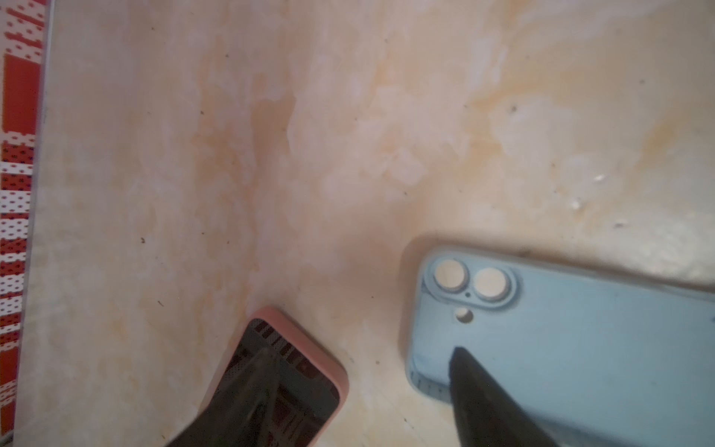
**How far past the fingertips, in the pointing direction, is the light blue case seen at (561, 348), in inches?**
0.5 in.

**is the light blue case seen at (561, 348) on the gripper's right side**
Yes.

